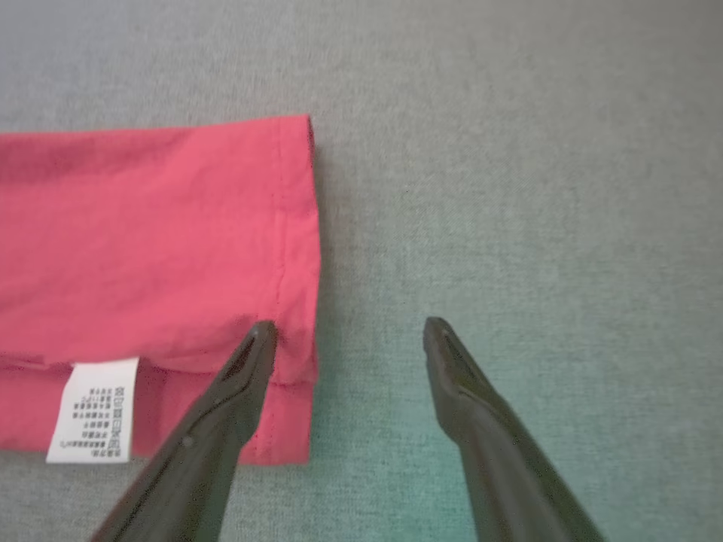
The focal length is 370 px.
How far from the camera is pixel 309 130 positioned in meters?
0.151

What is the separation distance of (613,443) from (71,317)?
19.7 cm

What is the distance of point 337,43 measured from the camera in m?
0.210

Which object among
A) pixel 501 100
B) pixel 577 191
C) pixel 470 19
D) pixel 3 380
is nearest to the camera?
pixel 3 380

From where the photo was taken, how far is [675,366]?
5.56 inches

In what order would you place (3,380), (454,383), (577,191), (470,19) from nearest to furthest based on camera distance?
(454,383)
(3,380)
(577,191)
(470,19)

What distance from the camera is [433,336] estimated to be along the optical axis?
102 mm

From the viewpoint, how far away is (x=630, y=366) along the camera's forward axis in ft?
0.463

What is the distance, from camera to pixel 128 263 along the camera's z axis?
0.130 metres

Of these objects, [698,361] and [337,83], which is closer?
[698,361]

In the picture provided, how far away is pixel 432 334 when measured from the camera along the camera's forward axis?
4.01 inches

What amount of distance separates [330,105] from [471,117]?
69 mm

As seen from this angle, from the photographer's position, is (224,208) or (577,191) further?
(577,191)

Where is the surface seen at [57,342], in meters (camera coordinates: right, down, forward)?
(-0.104, 0.024, 0.118)

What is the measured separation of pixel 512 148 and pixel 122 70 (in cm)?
20.9

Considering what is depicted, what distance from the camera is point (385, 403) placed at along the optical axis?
0.447 ft

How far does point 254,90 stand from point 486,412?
18.7cm

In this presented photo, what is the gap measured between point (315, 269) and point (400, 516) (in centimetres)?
9.2

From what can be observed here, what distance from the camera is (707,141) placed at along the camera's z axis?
18.7cm

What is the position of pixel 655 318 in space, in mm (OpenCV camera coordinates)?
(117, 19, 149)

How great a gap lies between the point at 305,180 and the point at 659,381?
6.05 inches

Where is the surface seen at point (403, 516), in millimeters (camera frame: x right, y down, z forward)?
(15, 87, 124)
